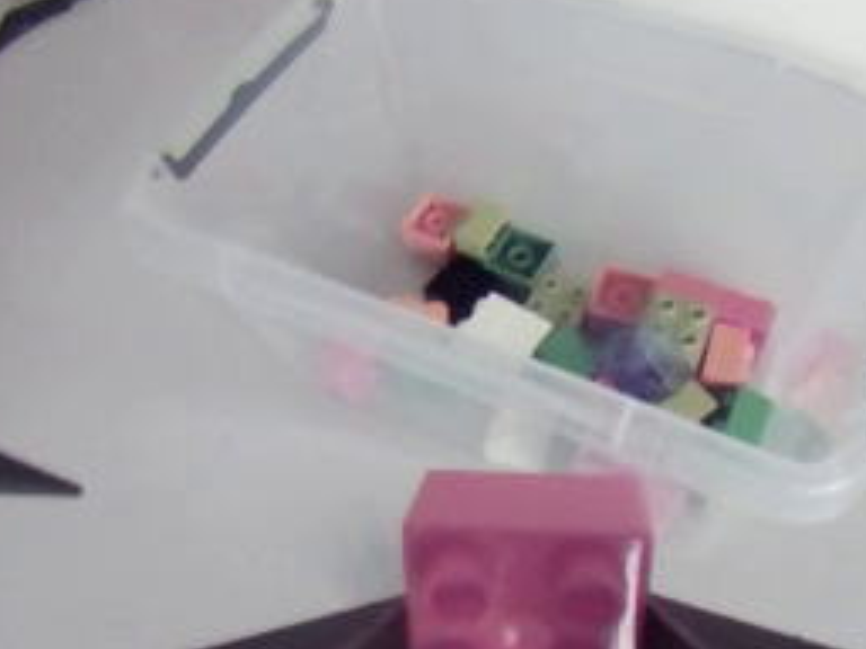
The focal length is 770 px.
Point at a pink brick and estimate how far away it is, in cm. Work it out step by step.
Position in the image: (532, 593)
Edges: (404, 593), (644, 603)
Span in the image = √((644 - 404)² + (603 - 593)²) = 240 px
Real span ≈ 3.0 cm
Depth = focal length · real span / span in the image = 770 · 3.0 / 240 = 9.6 cm
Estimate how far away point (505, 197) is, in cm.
41.7
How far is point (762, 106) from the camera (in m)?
0.30
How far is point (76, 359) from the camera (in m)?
0.44
